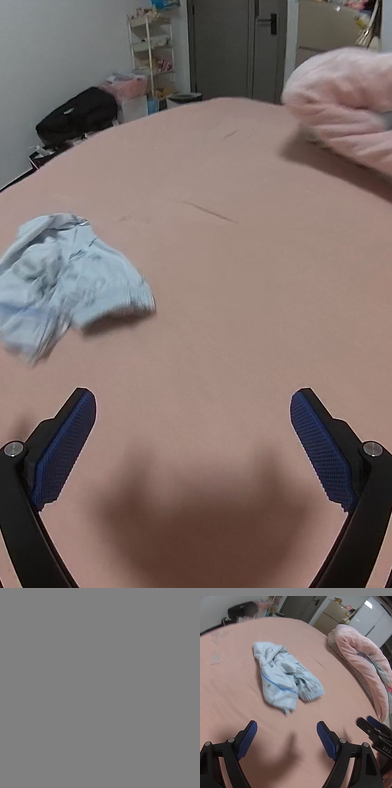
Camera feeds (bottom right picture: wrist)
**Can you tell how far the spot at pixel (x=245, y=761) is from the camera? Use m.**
0.110m

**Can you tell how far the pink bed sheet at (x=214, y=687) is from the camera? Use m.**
0.141m

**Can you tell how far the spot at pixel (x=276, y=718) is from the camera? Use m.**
0.184m

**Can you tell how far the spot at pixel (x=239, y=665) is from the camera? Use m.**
0.203m

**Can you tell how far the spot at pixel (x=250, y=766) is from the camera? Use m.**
0.109m

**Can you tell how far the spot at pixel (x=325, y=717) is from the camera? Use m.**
0.250m

